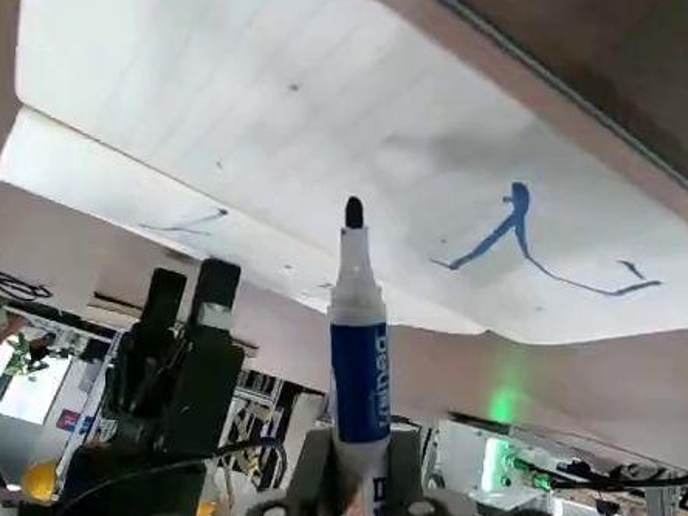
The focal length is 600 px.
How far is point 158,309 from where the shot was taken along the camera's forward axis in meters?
0.408

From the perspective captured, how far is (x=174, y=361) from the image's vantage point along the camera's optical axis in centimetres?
32.3

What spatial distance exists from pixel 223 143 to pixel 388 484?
0.104 metres

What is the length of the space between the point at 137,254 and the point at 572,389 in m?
0.329

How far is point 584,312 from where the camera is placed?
21.0 centimetres

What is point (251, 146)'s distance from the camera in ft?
0.563

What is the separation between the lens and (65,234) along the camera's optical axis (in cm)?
45.8

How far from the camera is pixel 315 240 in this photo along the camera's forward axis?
0.229 metres

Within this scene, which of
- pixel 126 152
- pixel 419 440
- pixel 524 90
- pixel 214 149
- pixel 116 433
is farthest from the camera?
pixel 116 433

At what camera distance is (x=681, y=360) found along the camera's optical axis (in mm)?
269

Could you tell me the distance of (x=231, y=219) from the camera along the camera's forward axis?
0.761 ft

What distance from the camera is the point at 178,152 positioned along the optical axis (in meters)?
0.192

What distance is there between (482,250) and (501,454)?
764 millimetres

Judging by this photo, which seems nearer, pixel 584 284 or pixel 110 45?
pixel 110 45

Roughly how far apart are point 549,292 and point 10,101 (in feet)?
0.677

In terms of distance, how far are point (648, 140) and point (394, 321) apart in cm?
22.0

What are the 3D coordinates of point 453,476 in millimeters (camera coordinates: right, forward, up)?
(170, 925, -339)

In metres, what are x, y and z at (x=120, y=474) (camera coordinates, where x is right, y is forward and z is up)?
(-0.112, 0.316, -0.110)

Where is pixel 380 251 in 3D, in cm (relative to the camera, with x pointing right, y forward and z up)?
(1.4, 22.1, 0.2)

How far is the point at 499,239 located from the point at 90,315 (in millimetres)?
798

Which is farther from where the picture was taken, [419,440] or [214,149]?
[214,149]

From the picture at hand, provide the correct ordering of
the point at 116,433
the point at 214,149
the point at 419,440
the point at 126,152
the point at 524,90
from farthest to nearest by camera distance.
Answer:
the point at 116,433
the point at 126,152
the point at 214,149
the point at 419,440
the point at 524,90
